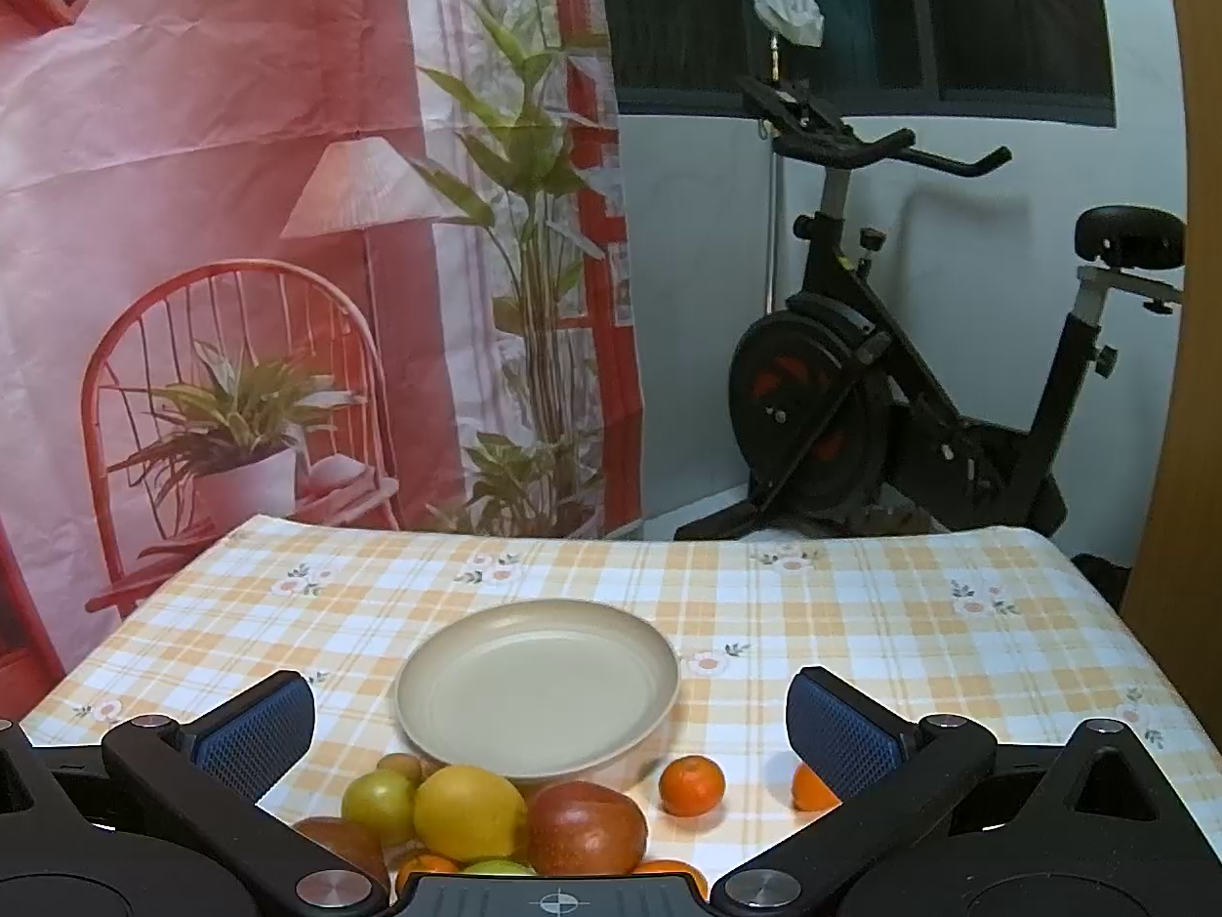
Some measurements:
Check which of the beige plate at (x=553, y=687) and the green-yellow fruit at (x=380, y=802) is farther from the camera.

The beige plate is further.

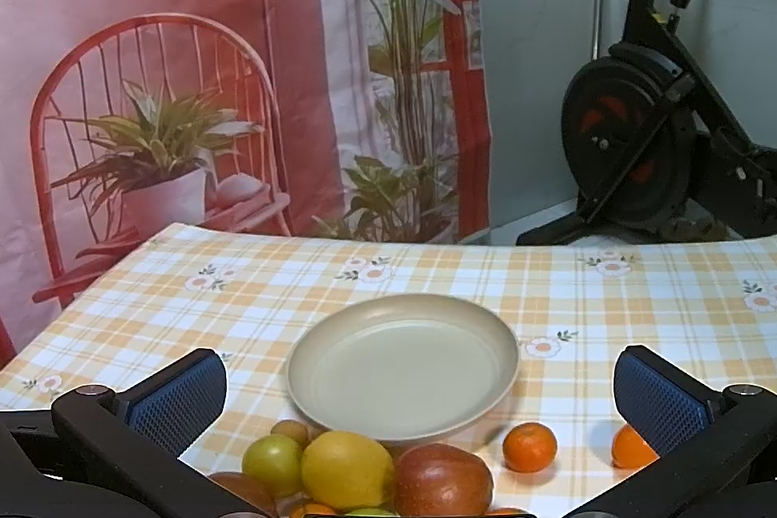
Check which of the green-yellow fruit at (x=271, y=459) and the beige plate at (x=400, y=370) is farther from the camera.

The beige plate is further.

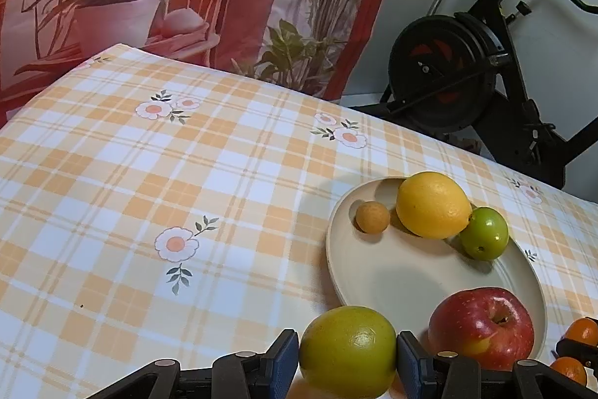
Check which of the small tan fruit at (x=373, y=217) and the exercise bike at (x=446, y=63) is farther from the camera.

The exercise bike is further.

